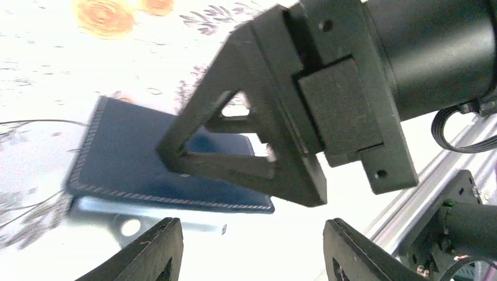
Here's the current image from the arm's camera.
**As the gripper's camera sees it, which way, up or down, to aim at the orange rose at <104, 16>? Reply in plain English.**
Up.

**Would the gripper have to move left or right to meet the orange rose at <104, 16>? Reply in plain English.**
Left, judging by the image.

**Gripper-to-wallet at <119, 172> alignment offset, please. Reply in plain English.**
It needs 6.5 centimeters to the left and 0.5 centimeters up.

